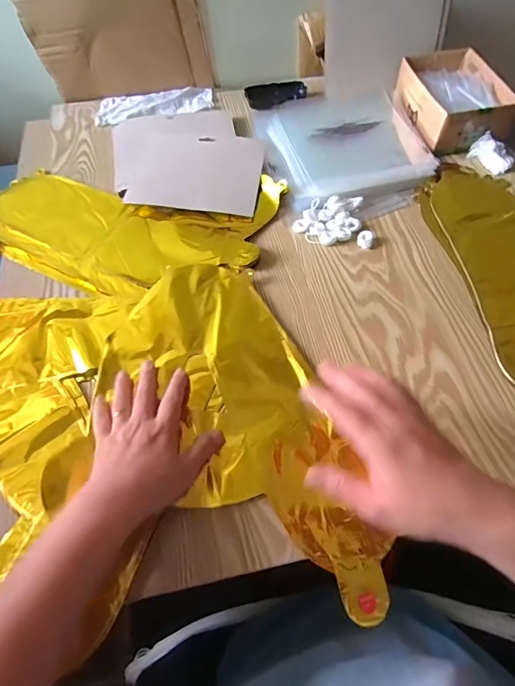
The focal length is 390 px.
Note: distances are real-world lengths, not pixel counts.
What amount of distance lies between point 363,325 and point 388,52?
0.572 meters

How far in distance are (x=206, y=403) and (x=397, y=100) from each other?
0.646 m

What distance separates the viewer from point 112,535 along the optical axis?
0.306 meters

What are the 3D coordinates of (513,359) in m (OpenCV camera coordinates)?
(0.290, 0.019, 0.435)

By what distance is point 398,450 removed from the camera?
271 millimetres

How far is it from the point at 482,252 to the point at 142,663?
26.15 inches

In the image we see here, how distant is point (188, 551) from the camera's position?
0.362 metres

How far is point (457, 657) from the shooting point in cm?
37.3

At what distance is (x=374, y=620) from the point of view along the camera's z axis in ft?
1.077

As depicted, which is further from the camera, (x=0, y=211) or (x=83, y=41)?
(x=83, y=41)

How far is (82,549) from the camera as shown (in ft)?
0.932

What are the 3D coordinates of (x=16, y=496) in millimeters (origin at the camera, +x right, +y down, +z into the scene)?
(-228, 146, 386)

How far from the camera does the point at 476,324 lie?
0.464 meters

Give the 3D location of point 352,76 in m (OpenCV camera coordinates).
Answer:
(0.173, -0.487, 0.690)

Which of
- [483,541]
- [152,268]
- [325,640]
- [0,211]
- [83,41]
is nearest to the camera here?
[483,541]

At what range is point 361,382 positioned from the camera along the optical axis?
12.63 inches

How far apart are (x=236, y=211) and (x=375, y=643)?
1.762 ft

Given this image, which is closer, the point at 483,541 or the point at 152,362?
the point at 483,541

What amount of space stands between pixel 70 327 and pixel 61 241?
0.522 ft

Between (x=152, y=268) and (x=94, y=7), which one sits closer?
(x=152, y=268)

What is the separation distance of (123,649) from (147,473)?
0.628m

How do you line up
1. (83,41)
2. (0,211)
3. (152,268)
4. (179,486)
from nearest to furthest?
(179,486)
(152,268)
(0,211)
(83,41)

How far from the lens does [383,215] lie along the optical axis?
0.564 m
